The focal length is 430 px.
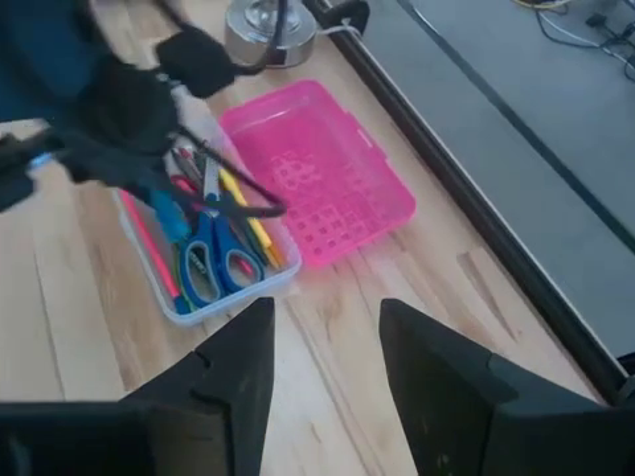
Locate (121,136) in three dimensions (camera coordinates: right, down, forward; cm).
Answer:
(-10.8, -5.5, 22.9)

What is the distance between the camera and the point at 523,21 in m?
2.51

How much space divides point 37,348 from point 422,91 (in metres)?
1.95

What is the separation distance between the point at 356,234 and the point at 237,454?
40.6cm

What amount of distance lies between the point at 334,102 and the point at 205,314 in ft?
0.95

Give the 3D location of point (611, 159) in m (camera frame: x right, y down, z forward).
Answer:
(1.307, -0.350, 1.997)

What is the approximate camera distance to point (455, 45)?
2252 millimetres

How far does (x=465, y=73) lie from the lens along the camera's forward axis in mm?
2138

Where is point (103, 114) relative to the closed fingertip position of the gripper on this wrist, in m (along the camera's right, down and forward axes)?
(-0.120, -0.087, 0.118)

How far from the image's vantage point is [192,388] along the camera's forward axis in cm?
6.1

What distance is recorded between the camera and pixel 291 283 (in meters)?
0.42

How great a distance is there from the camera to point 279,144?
51.1 cm

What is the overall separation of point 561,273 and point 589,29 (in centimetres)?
177.6

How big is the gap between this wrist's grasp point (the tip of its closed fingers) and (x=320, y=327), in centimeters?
30.2

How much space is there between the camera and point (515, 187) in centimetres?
177.7

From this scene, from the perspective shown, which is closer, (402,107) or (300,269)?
(300,269)

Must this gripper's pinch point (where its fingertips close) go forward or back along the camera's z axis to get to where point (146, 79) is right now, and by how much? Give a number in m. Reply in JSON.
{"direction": "forward", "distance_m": 0.130}

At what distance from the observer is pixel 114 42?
55.4 centimetres

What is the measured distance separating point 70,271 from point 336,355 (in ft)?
0.84

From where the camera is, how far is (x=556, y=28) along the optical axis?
8.237 ft

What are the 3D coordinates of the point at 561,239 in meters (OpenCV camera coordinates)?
(0.915, 0.008, 1.676)

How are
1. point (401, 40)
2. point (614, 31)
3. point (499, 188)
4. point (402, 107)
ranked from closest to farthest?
point (402, 107)
point (499, 188)
point (401, 40)
point (614, 31)

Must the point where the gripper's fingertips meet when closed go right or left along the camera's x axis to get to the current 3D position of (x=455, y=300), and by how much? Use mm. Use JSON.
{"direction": "right", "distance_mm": 137}

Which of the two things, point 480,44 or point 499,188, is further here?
point 480,44

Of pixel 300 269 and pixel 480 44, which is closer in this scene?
pixel 300 269

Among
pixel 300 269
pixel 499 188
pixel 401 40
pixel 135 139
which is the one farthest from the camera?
pixel 401 40

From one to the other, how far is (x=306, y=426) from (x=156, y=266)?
0.20 metres
